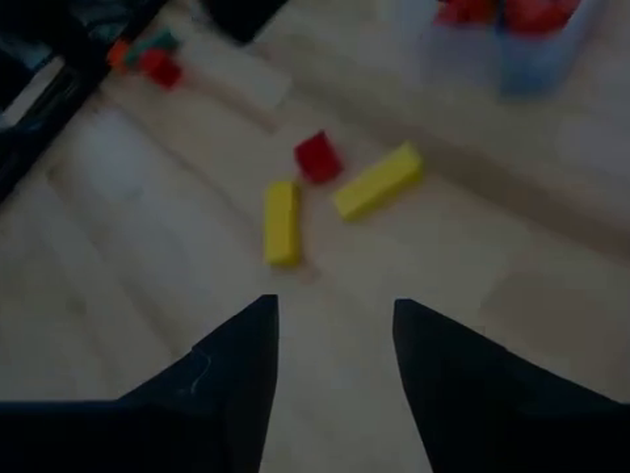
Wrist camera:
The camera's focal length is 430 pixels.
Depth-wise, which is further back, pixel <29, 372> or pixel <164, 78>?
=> pixel <164, 78>
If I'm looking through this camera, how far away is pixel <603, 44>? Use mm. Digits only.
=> 311
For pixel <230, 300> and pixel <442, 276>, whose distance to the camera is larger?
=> pixel <230, 300>
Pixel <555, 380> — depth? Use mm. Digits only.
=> 65
